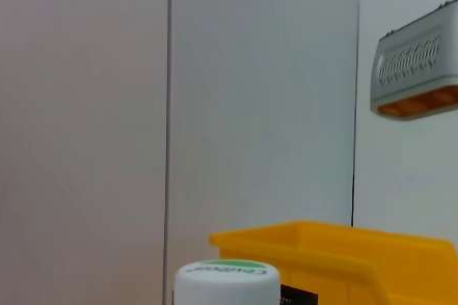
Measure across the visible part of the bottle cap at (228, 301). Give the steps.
Real size ≈ 3.1 cm
Edges: (173, 301), (279, 301)
Apparent size = 279 − 173 = 106 px
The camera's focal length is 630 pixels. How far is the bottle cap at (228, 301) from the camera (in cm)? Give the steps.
Depth = focal length × real size / apparent size = 630 × 3.1 / 106 = 18.4 cm
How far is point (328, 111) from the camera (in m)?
0.939
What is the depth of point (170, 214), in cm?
68.1
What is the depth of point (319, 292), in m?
0.526
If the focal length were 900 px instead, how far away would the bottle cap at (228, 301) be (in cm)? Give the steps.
Depth = focal length × real size / apparent size = 900 × 3.1 / 106 = 26.3 cm
